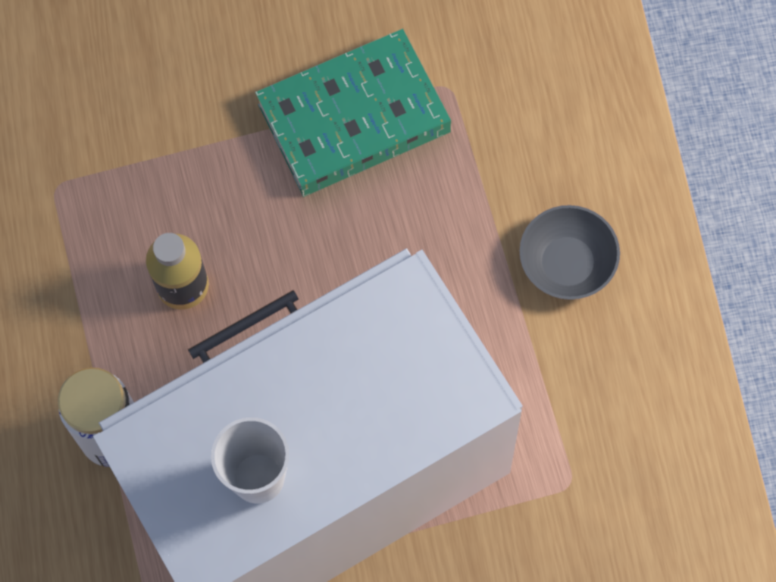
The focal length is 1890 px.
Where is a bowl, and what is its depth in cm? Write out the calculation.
Pixel: (570, 251)
Edges: (520, 252), (619, 252)
Size in the image = 619 - 520 = 99 px
Actual size ~ 10.1 cm
Distance = focal length * actual size / size in the image = 1890 * 10.1 / 99 = 192.8 cm
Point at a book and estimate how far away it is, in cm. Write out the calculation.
Pixel: (353, 112)
Edges: (278, 145), (429, 78)
Size in the image = sqrt((429 - 278)**2 + (145 - 78)**2) = 165 px
Actual size ~ 17.5 cm
Distance = focal length * actual size / size in the image = 1890 * 17.5 / 165 = 200.5 cm
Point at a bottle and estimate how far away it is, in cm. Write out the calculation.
Pixel: (177, 270)
Edges: (153, 280), (202, 260)
Size in the image = sqrt((202 - 153)**2 + (280 - 260)**2) = 53 px
Actual size ~ 5.2 cm
Distance = focal length * actual size / size in the image = 1890 * 5.2 / 53 = 185.4 cm
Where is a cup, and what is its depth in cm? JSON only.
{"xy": [251, 458], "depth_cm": 165.2}
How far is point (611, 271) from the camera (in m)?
1.924
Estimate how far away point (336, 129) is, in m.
1.978
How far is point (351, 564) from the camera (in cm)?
185.1
